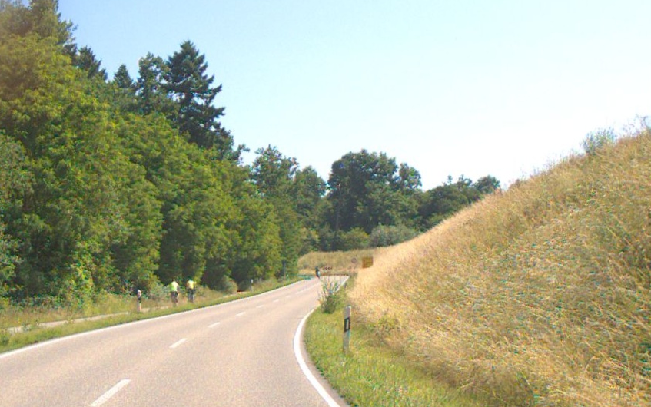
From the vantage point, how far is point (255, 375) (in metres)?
19.7

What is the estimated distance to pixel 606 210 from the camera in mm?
24988

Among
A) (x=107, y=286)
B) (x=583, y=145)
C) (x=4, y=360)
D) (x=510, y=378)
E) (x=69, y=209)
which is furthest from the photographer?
(x=107, y=286)

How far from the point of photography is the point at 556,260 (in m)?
20.9

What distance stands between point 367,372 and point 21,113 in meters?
39.5

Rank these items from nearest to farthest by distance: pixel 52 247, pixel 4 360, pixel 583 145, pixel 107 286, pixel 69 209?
pixel 4 360 < pixel 583 145 < pixel 69 209 < pixel 52 247 < pixel 107 286

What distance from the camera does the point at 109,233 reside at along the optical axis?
6895 cm

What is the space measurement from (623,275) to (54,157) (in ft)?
138

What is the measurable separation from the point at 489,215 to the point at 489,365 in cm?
2068

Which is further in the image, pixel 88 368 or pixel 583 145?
pixel 583 145

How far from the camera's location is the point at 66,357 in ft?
76.2

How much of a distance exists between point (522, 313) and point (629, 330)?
386cm

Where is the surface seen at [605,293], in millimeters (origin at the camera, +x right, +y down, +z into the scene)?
(3643, 1135, 16693)

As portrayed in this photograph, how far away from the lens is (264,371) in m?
20.8

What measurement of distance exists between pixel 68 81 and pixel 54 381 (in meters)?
43.8

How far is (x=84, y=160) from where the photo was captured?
190 ft

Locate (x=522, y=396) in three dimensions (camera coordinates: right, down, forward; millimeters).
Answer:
(2357, 2222, 15157)

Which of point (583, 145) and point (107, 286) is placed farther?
point (107, 286)

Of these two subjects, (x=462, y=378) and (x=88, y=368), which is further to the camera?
(x=88, y=368)

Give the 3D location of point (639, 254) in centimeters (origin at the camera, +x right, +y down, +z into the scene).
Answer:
(466, 74, 1909)

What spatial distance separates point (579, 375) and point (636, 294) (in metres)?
3.49

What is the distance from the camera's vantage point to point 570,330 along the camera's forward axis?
55.1ft

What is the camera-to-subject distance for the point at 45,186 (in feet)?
178
